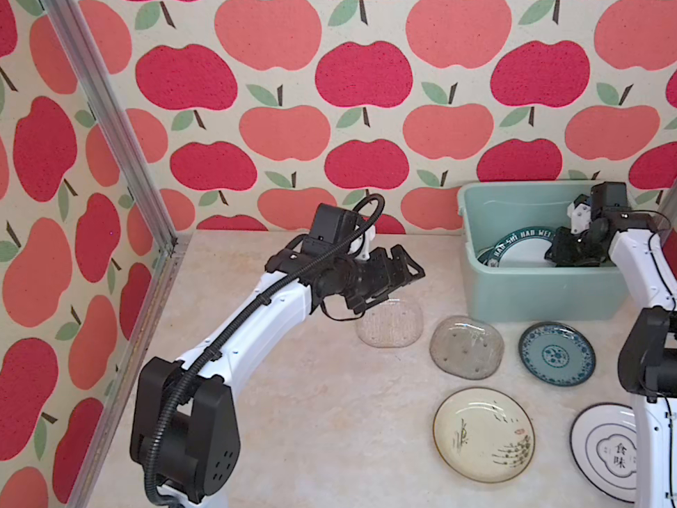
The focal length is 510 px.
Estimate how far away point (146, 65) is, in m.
0.943
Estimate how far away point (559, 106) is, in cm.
102.0
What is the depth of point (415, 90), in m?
1.001
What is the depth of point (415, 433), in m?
0.928
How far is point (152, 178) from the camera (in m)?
1.134
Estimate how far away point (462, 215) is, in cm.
101.9
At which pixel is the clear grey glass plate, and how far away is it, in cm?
(461, 346), 104.7 cm
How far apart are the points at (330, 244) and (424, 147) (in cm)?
49.3
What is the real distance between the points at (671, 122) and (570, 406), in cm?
61.3
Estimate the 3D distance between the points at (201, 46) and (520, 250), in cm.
76.6
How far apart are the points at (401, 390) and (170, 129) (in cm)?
70.8
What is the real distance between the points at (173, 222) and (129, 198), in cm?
13.5
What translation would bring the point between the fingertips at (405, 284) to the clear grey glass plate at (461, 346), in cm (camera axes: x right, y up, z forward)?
12.3, -12.7, 17.4
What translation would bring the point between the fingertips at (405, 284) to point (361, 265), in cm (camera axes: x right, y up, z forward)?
-7.1, 2.9, -10.4
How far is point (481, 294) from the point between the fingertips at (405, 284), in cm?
20.7
